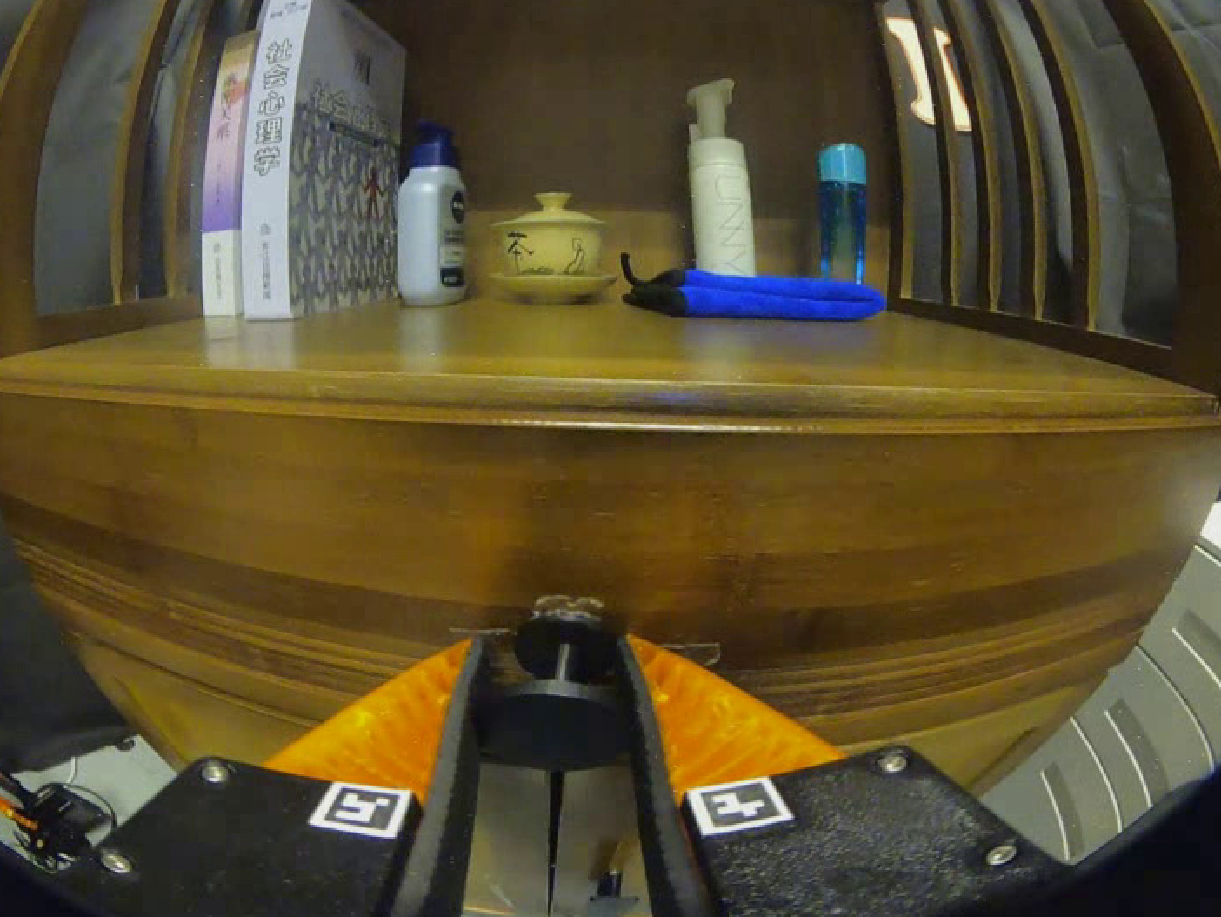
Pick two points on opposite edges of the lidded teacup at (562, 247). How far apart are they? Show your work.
Real size ≈ 6.7 cm
Endpoints: (498, 247), (602, 247)
Size in pixels = 602 − 498 = 104 px
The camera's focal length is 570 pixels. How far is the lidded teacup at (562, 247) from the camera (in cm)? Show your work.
Depth = focal length × real size / size in pixels = 570 × 6.7 / 104 = 36.7 cm
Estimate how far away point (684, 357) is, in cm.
16.8
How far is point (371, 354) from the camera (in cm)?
17.0
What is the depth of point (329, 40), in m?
0.262
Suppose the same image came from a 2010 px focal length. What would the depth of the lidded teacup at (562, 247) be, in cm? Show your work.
Depth = focal length × real size / size in pixels = 2010 × 6.7 / 104 = 129.5 cm
